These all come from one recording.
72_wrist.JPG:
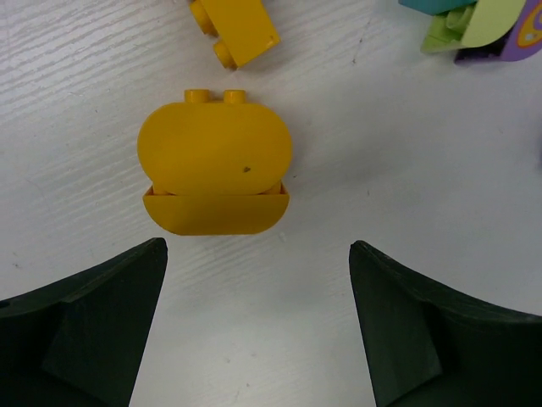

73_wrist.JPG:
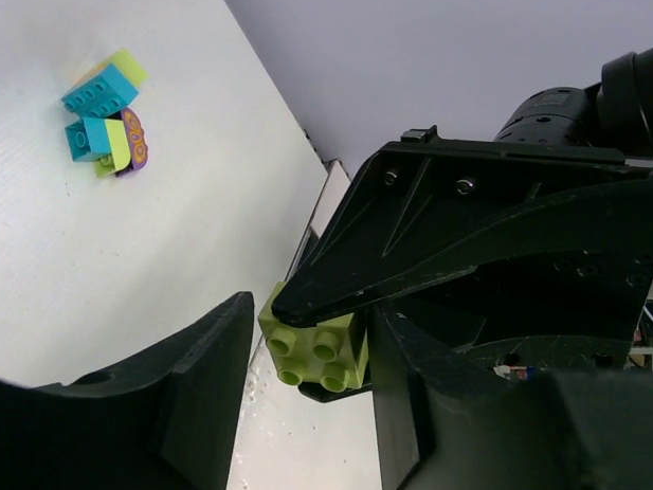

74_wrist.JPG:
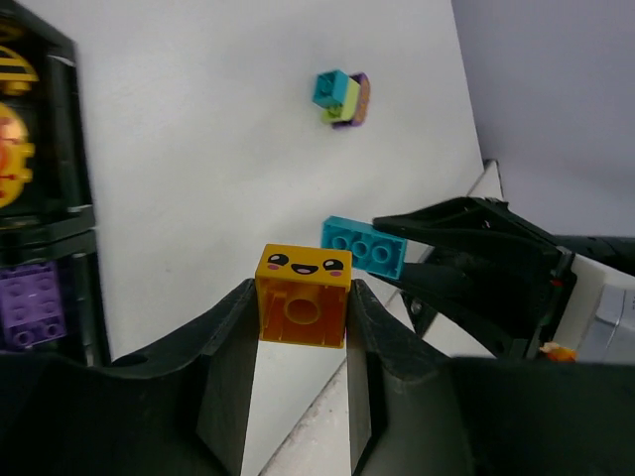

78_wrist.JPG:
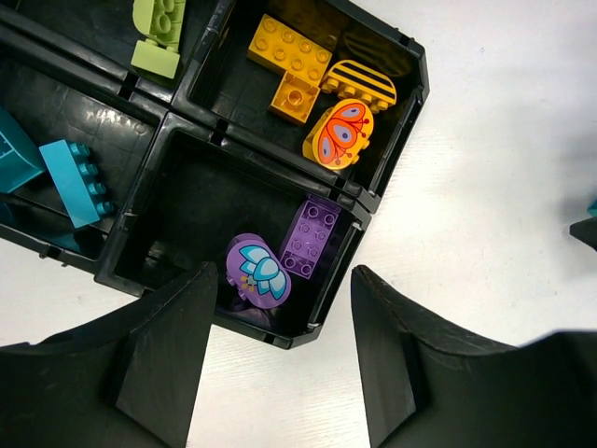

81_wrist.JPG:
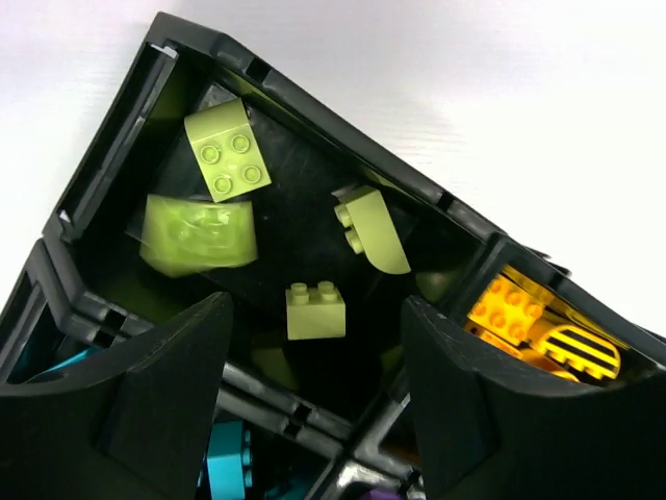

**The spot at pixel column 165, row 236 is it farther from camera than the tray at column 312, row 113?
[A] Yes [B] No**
[A]

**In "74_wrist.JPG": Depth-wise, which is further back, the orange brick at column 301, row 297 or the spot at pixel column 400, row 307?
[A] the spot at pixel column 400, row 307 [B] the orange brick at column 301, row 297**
[A]

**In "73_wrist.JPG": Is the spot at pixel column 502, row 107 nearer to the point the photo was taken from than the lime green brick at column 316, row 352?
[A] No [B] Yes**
[A]

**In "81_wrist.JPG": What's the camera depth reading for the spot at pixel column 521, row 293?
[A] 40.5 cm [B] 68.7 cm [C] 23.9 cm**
[C]

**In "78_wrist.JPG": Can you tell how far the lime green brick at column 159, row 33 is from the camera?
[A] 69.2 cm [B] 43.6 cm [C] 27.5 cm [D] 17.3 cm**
[C]

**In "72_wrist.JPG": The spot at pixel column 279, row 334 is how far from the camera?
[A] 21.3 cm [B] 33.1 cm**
[A]

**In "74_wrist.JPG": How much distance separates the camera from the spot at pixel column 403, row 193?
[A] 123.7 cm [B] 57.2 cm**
[B]

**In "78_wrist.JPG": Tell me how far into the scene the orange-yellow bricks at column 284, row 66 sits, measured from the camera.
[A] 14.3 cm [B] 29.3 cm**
[B]

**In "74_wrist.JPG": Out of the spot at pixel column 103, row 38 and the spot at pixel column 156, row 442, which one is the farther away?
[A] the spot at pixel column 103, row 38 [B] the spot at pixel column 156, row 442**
[A]

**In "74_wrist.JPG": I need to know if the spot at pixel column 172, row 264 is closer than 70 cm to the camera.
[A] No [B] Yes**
[B]

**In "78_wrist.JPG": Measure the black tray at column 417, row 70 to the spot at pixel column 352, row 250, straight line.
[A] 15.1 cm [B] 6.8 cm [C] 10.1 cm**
[A]

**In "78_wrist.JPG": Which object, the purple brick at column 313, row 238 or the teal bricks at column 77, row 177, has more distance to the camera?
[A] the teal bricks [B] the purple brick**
[B]

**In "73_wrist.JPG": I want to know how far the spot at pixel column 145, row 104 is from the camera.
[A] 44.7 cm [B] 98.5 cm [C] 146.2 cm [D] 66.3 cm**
[A]

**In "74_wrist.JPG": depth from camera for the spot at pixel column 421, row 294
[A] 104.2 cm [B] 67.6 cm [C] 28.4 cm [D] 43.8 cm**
[C]

